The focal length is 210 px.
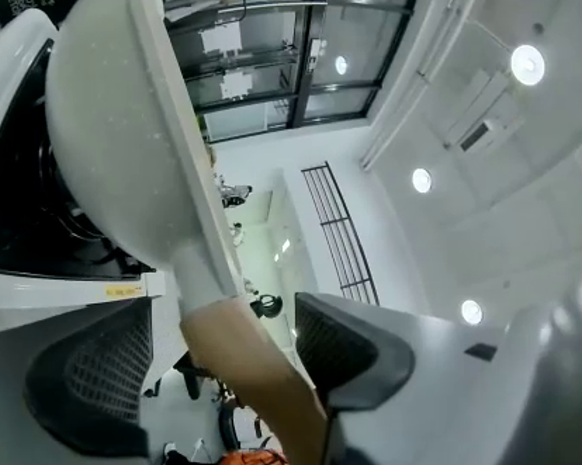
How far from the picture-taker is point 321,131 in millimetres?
4068

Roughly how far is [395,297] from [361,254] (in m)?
1.210

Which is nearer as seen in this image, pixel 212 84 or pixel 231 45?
pixel 231 45

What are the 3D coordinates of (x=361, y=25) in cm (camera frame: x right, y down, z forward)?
(128.0, -291.3, 232.3)

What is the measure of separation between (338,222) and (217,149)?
119.93 inches

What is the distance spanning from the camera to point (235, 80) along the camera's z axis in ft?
8.409

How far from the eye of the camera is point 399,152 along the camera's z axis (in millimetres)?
4633

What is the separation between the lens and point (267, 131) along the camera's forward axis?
390.9 cm

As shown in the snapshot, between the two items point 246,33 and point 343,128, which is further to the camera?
point 343,128

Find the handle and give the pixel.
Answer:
[248, 361]

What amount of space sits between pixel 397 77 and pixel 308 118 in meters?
1.837

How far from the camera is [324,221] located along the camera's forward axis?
484.3cm

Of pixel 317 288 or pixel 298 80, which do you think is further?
pixel 317 288

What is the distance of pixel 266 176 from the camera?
16.392ft

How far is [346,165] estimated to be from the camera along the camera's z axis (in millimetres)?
5359

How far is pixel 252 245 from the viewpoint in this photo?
6.809m

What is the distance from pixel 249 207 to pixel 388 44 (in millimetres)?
5040

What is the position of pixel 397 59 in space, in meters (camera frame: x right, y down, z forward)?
(2.051, -2.827, 2.963)
